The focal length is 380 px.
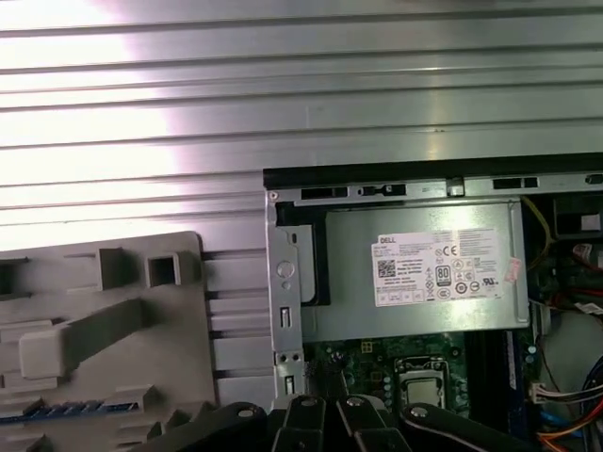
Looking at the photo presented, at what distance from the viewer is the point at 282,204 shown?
0.212 m

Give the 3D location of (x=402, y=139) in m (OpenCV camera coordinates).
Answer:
(0.105, -0.094, 0.382)

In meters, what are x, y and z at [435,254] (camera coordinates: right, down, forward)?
(0.081, 0.014, 0.223)

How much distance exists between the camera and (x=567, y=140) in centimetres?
38.6

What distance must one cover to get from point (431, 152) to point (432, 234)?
0.189 metres

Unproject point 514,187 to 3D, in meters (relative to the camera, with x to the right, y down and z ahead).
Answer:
(0.125, -0.025, 0.216)

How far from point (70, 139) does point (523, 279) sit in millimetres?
417

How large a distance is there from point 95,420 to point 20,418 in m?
0.062

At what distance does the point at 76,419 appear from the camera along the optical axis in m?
0.361

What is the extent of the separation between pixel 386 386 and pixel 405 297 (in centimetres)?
17.4

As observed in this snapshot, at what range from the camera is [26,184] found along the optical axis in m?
0.374

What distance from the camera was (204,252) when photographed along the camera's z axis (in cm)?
37.7

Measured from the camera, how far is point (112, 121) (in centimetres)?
37.7

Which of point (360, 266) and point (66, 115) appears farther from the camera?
point (66, 115)

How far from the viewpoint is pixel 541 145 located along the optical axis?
0.385 metres

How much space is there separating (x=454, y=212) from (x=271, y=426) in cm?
16.6

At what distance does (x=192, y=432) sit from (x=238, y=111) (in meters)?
0.334

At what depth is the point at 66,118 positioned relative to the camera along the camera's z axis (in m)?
0.377

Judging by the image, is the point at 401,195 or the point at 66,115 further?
the point at 66,115

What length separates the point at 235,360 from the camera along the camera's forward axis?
373mm

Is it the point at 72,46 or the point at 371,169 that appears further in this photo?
the point at 72,46
